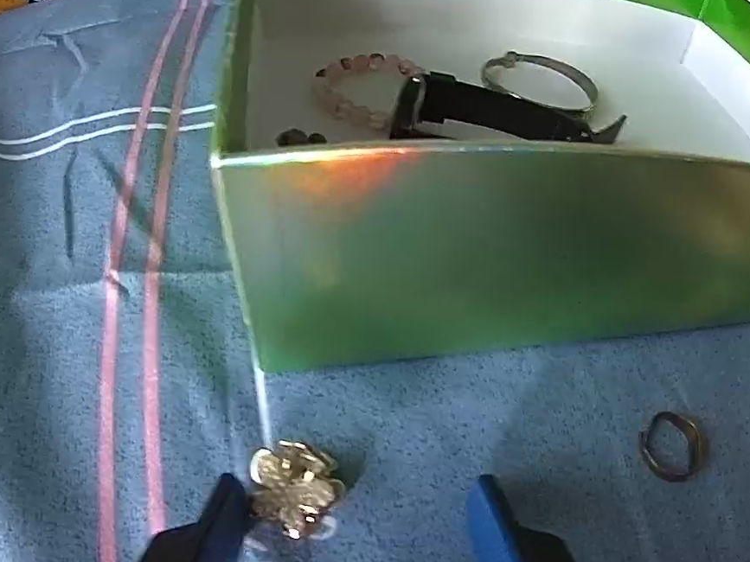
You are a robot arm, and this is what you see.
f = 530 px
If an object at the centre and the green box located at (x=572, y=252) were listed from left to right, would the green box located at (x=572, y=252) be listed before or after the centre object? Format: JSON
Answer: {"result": "after"}
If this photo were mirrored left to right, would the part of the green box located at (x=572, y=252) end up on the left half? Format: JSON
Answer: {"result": "yes"}
